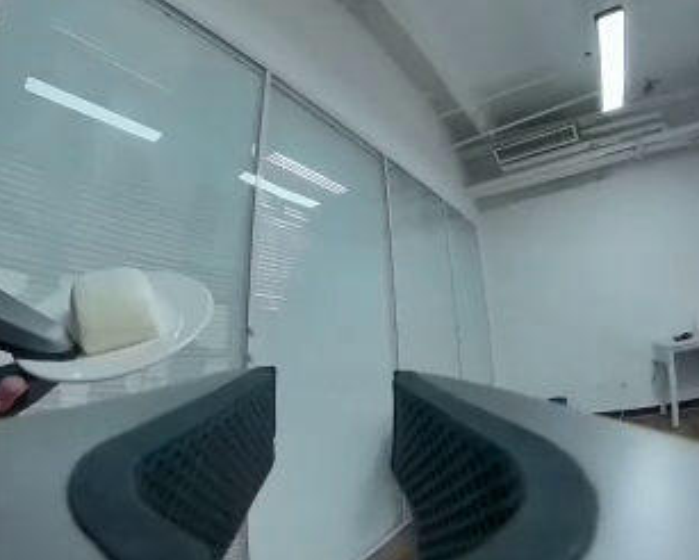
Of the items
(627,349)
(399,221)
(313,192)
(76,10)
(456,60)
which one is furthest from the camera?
(627,349)

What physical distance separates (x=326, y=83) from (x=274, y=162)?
749 mm

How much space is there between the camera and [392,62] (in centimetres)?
258.1

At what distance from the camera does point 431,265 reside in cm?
255.5

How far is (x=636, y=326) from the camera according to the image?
2.925 meters

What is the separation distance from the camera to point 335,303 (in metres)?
1.609

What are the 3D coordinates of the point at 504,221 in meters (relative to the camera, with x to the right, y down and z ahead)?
(1.787, -0.621, 3.716)

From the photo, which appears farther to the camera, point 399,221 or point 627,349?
point 627,349

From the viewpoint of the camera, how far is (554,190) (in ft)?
11.202

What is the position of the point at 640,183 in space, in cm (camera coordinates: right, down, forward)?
(308.7, -87.2, 288.3)

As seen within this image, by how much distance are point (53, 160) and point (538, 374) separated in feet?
13.548

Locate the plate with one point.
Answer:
(178, 319)

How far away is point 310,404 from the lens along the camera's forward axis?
1414mm

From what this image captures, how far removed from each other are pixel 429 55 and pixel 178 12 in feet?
6.790

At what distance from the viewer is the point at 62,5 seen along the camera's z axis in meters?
0.659

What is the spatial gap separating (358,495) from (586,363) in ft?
9.388

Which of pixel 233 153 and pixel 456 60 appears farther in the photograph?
pixel 456 60

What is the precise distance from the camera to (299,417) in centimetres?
135.7
